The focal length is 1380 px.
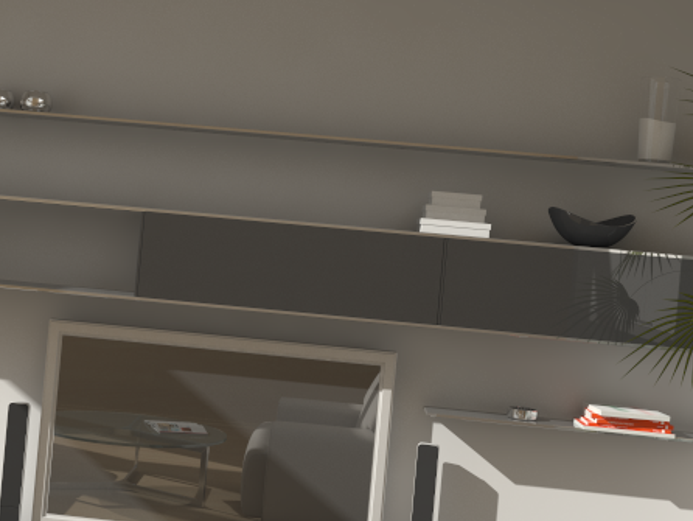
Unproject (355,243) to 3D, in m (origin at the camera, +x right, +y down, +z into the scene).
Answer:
(0.03, -0.06, 4.60)

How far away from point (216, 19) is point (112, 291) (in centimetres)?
104

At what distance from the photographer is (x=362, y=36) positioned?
16.0 feet

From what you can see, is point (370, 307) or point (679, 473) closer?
point (370, 307)

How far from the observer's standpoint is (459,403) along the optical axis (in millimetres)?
4912

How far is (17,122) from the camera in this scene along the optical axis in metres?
4.87

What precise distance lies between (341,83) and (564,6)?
82 centimetres

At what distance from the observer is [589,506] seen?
194 inches

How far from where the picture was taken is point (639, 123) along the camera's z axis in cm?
481

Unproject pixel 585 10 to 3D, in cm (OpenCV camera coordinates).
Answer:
(83, -88, 489)

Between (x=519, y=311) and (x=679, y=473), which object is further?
(x=679, y=473)

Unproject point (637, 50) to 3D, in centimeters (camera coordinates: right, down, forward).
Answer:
(101, -73, 490)

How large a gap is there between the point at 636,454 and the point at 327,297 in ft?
4.06

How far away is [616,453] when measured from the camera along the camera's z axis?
4.92 m

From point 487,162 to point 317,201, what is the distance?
61cm

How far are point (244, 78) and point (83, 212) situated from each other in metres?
0.75

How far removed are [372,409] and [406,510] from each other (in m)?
0.39

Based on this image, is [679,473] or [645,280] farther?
[679,473]

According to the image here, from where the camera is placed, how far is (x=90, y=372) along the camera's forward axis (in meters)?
4.80

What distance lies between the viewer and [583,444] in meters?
4.92

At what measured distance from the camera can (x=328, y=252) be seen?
4598 millimetres
